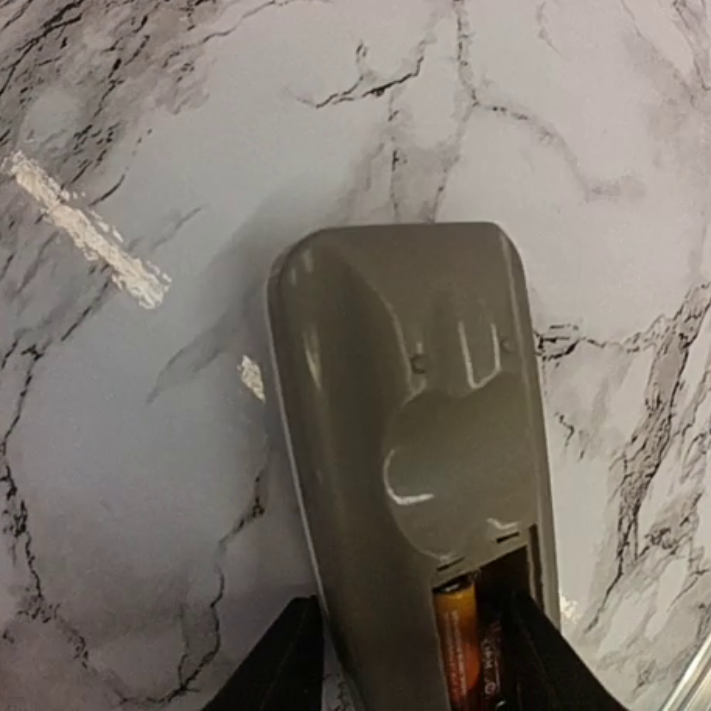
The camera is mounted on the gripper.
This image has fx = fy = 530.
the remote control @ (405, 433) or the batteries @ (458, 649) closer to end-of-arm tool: the batteries
